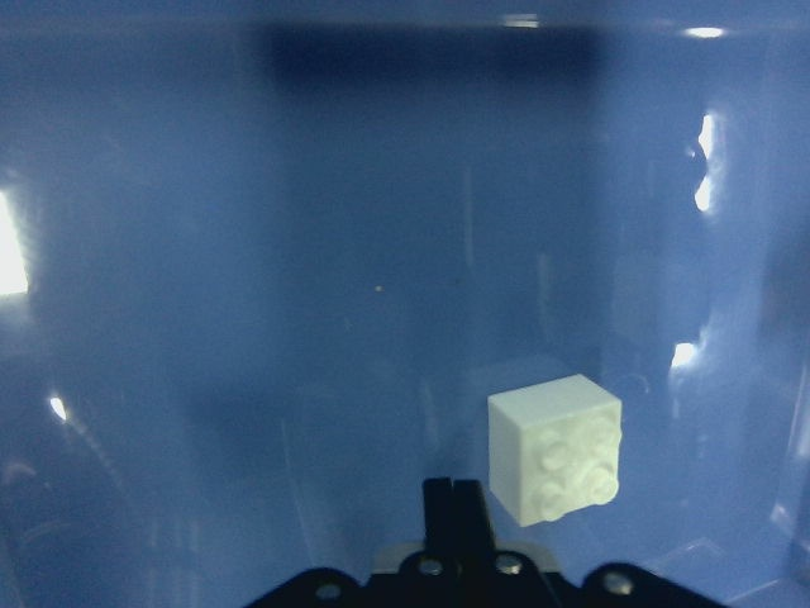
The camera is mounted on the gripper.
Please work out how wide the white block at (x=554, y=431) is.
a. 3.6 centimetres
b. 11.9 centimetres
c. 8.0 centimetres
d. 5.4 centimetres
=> a. 3.6 centimetres
